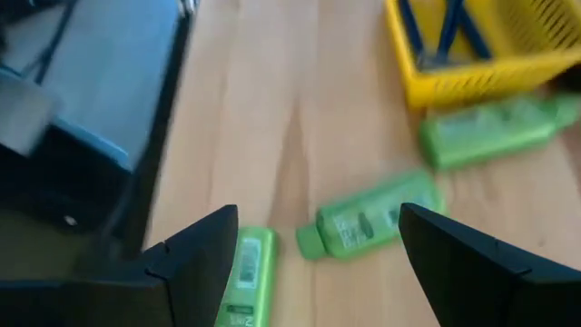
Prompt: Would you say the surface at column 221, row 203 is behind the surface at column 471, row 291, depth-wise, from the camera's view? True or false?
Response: True.

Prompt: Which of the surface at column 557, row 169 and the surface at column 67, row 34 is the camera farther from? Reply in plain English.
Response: It would be the surface at column 67, row 34.

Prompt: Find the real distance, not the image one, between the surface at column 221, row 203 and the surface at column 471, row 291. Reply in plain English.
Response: Straight line: 0.197 m.

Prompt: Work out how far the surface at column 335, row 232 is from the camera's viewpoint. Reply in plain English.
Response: Roughly 0.189 m from the viewpoint.

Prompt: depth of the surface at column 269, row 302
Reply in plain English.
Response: It's 0.190 m away.

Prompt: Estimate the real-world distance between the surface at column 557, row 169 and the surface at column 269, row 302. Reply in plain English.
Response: Close to 0.216 m.

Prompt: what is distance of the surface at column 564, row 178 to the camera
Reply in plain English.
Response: Looks like 0.198 m.

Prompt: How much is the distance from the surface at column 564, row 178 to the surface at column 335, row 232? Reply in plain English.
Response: 0.161 m or so.

